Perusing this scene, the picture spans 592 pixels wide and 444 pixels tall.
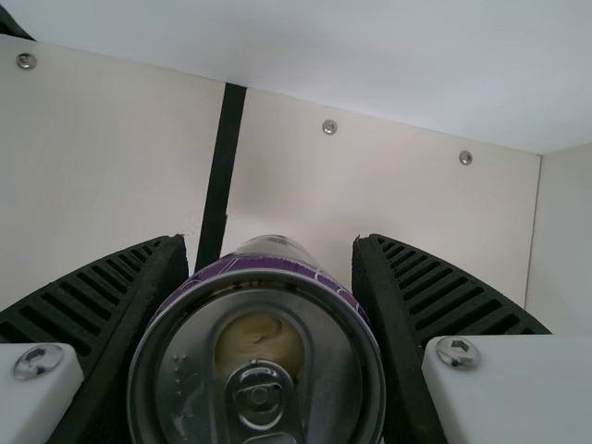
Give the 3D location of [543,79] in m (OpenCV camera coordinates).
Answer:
(0.163, -0.094, 0.238)

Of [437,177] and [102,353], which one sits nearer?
[102,353]

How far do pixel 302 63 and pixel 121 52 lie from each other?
15.0cm

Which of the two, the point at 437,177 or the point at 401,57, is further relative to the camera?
the point at 437,177

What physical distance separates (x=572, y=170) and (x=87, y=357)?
0.405 m

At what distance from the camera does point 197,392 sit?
0.077 m

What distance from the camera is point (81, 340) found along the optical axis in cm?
7.2

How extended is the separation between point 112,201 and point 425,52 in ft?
0.853

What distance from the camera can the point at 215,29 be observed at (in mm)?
240

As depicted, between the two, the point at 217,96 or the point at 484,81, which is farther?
the point at 217,96

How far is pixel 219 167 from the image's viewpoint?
31.4 centimetres

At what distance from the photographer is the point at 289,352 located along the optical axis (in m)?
0.081

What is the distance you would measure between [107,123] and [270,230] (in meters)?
0.163

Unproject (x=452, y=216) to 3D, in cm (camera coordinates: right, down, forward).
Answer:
(15.1, -0.4, 35.1)

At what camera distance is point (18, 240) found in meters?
0.284

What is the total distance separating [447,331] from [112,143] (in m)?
0.304

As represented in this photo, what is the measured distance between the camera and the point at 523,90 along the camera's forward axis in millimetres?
256

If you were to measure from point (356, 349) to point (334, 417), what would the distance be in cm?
1.5

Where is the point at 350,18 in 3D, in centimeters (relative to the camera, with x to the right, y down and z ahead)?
(3.1, -11.7, 20.9)

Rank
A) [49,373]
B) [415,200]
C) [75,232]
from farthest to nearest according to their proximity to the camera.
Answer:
[415,200]
[75,232]
[49,373]

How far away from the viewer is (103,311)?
0.082 m

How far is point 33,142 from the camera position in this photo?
29.0 cm

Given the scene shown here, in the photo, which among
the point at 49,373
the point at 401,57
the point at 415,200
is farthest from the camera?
the point at 415,200
